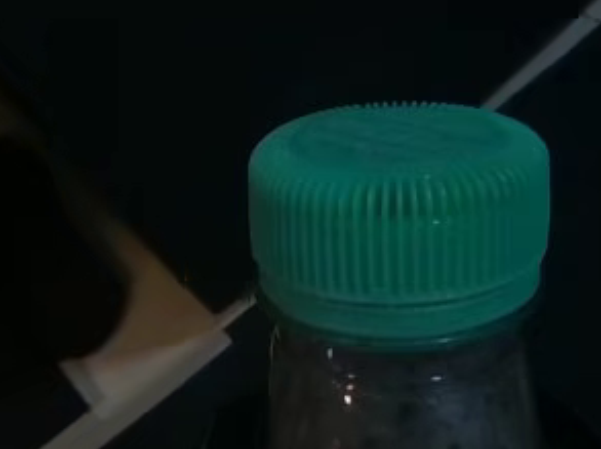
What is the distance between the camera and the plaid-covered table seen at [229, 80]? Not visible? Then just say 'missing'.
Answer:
missing
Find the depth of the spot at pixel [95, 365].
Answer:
Around 688 millimeters.
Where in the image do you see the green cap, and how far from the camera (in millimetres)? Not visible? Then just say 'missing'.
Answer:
[401, 218], 68 millimeters
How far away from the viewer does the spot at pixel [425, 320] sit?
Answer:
Around 70 millimeters.
